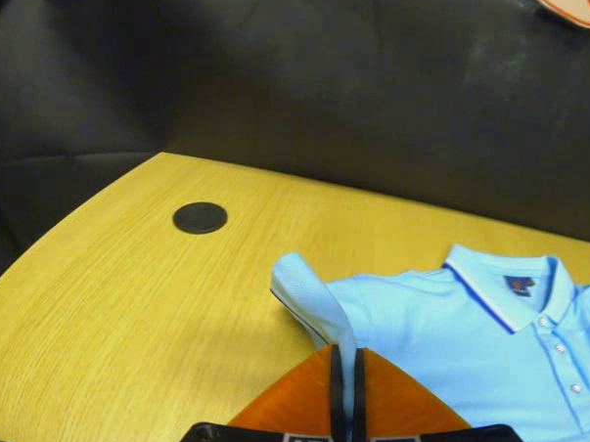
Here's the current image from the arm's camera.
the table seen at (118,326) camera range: 18.2 cm
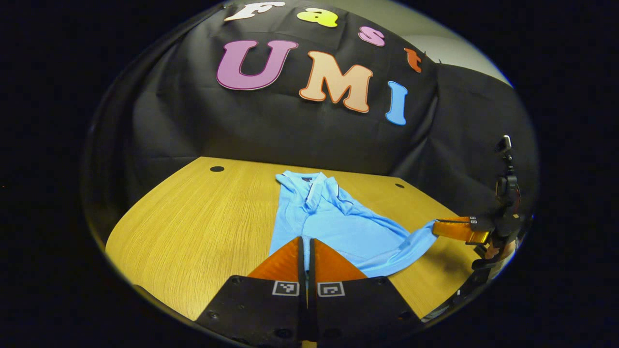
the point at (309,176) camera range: 55.4 cm
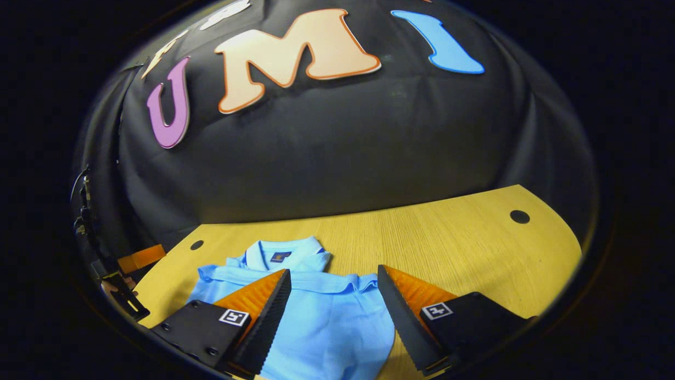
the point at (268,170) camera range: 37.4 cm
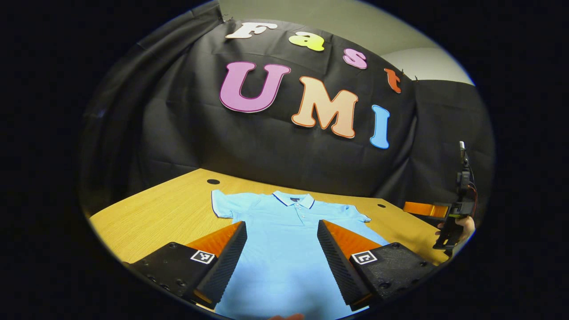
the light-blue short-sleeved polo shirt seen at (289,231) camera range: 30.1 cm
